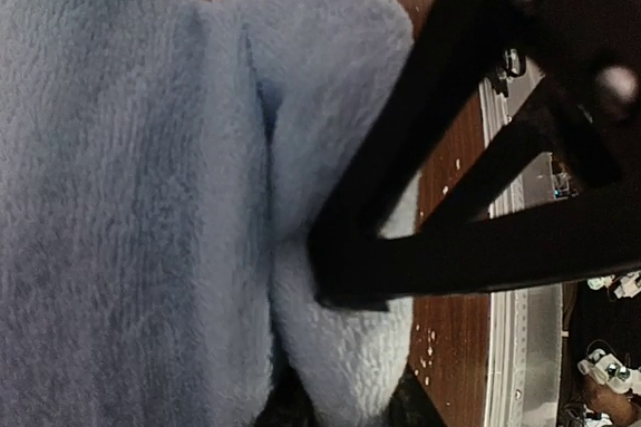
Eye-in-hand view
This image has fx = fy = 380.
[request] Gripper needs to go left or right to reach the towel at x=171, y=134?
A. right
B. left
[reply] B
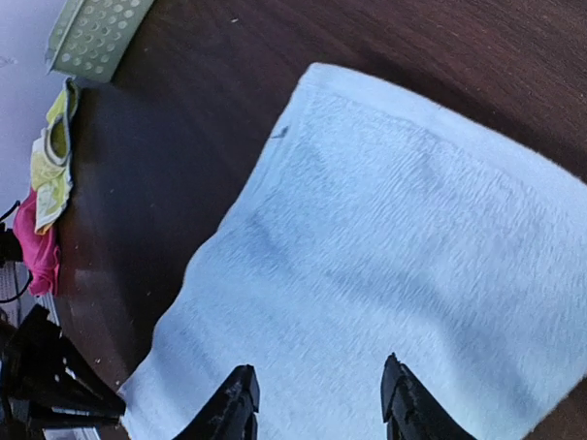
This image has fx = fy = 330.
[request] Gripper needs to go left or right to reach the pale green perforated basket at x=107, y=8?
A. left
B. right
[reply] A
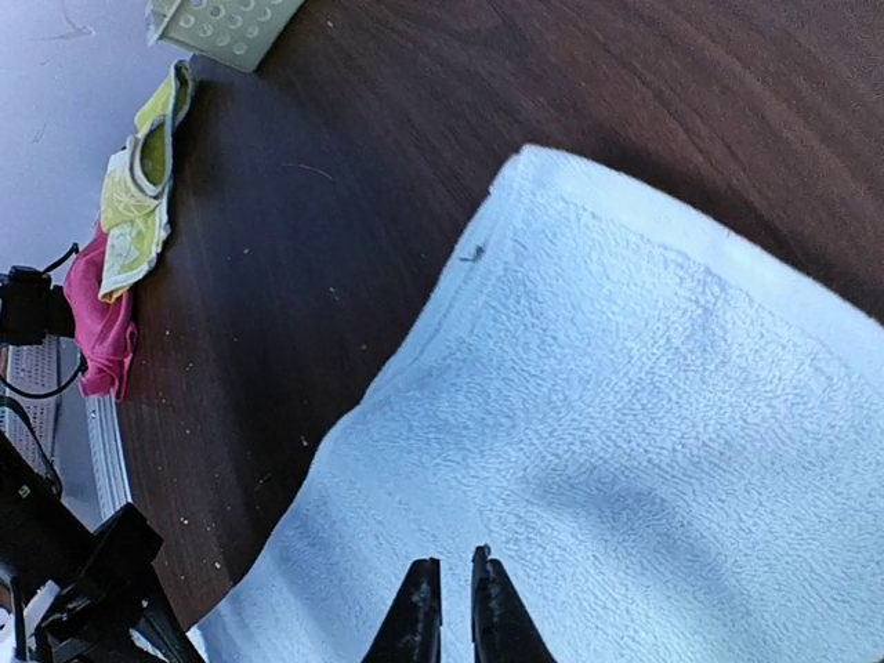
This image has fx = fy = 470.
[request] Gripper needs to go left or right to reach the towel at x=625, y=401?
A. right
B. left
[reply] A
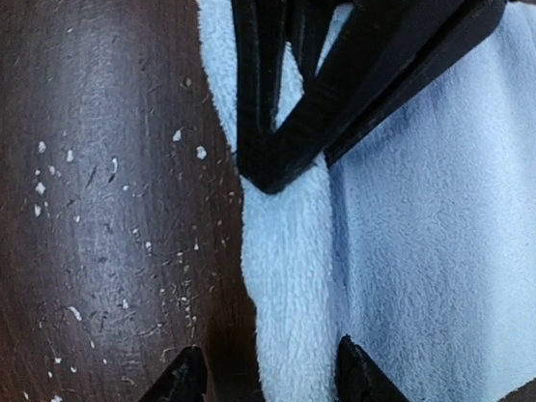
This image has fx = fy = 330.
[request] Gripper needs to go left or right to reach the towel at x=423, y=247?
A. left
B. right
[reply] B
